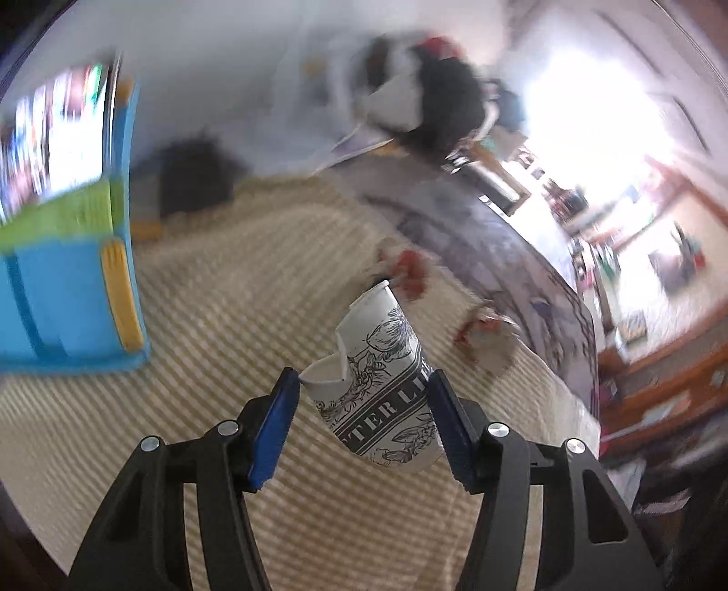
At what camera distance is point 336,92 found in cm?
30.0

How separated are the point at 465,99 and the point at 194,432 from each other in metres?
0.86

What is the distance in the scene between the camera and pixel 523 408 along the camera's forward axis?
29.6cm

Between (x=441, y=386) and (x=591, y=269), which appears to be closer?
(x=441, y=386)

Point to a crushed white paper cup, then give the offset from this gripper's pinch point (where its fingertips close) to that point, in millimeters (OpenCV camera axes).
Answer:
[380, 386], offset (7, -1, -17)

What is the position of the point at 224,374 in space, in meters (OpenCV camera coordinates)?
(-0.103, 0.050, 0.184)

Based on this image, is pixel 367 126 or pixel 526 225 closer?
pixel 367 126

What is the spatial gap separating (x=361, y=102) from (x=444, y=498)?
670 mm

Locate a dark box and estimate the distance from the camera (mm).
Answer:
(195, 182), 248 mm

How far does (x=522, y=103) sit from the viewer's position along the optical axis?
2252 millimetres

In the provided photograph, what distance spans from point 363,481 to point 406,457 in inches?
3.81

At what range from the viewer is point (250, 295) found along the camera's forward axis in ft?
0.73

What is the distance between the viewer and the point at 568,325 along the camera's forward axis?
18.35 inches

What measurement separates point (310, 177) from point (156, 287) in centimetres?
21.3

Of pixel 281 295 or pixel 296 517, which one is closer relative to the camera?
pixel 296 517

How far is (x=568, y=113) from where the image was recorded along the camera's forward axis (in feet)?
9.02

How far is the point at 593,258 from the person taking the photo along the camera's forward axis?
262.6 cm

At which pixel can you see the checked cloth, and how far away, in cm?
(218, 318), 20.1 cm

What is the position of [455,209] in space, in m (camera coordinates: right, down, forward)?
(0.163, -0.173, 0.462)

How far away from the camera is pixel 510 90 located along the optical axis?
7.098 feet
